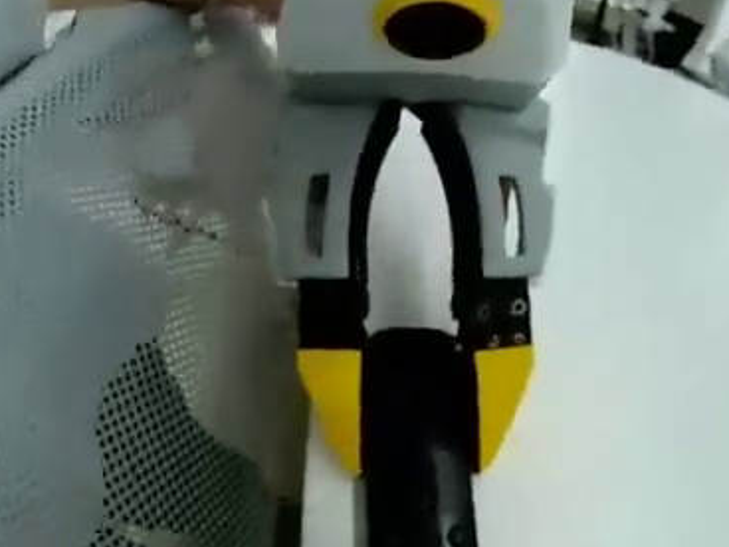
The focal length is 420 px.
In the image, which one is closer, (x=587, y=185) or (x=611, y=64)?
(x=587, y=185)

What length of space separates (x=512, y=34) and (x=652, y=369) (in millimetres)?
174

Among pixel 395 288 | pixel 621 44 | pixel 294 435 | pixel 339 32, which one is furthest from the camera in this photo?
pixel 621 44

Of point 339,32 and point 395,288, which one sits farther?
point 395,288

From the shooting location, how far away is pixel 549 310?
198 mm

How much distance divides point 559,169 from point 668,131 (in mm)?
229

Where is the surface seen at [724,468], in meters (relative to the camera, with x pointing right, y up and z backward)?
(0.172, -0.083, -0.130)

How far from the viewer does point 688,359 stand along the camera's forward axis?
6.82 inches

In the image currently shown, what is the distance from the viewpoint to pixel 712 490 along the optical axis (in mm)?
124

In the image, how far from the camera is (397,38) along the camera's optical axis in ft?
0.28

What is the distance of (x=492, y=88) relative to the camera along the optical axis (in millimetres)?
110

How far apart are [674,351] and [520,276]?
0.13 metres

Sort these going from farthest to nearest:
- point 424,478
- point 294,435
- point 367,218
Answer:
point 294,435, point 367,218, point 424,478

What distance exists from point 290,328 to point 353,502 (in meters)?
0.09

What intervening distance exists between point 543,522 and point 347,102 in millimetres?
165

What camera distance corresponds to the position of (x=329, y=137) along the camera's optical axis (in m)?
0.13

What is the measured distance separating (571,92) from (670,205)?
0.21 metres

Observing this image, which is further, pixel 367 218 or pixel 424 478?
pixel 367 218

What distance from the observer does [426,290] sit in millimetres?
208

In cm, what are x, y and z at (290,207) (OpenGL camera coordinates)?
(-2.4, 2.2, -13.2)

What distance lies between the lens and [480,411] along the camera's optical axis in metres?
0.13

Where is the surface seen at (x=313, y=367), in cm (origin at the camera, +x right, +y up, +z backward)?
(-1.6, -2.9, -13.0)

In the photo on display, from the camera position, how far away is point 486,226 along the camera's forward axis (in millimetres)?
128
